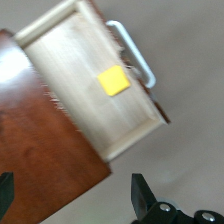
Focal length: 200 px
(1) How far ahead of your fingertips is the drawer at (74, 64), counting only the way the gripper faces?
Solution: 30.3 cm
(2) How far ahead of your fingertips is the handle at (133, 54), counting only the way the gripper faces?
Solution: 29.0 cm
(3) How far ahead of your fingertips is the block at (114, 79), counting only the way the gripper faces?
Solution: 27.3 cm
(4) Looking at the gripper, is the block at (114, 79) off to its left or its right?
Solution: right
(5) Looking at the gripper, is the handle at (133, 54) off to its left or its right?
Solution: right
